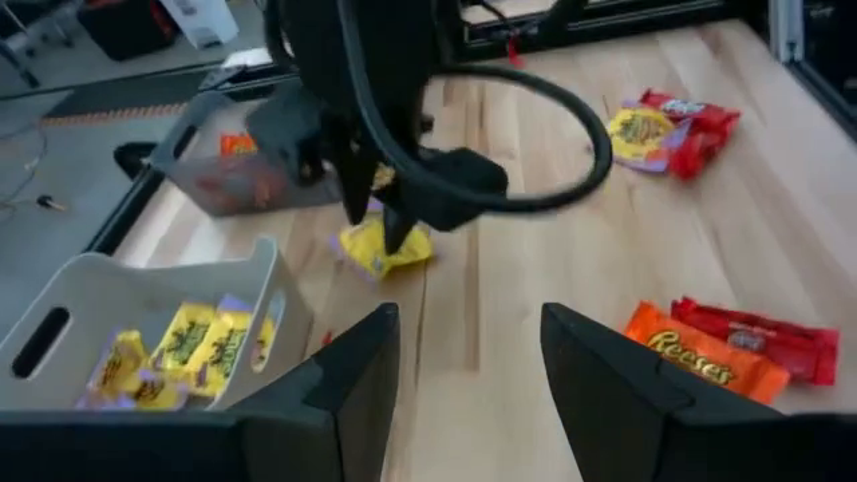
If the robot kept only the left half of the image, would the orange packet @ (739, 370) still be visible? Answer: no
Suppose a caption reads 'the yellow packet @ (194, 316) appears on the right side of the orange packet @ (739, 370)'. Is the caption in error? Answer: yes
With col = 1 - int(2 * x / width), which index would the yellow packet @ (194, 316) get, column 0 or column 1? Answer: column 1
